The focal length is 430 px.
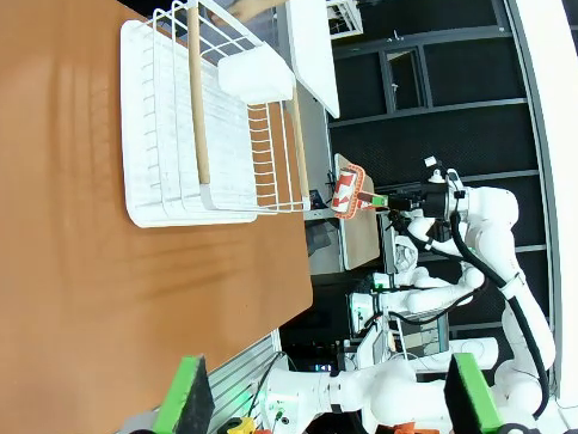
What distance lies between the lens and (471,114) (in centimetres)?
334.2

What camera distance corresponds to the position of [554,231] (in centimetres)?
302.7

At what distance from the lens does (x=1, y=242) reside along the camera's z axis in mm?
367

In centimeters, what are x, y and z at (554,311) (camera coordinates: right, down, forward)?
(220.7, 76.7, 307.2)

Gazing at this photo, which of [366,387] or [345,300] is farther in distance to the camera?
[345,300]

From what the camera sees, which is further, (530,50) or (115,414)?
(530,50)

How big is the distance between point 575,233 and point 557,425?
1571mm

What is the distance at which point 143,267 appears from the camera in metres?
0.584

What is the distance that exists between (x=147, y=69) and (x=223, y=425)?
72.3 centimetres

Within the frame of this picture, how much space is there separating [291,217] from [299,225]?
0.060 meters

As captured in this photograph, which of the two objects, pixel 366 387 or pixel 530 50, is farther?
pixel 530 50

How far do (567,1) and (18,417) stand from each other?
4.274 m

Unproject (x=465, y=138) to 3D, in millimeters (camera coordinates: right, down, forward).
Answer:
(1454, -675, 3367)

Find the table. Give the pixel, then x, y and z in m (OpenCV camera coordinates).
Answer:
(51, 275), at (-0.262, 0.060, 0.426)

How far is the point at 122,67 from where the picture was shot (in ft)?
1.888

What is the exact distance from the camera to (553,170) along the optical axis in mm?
2982

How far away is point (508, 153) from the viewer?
3253mm

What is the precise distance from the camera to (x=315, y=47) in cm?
174.6
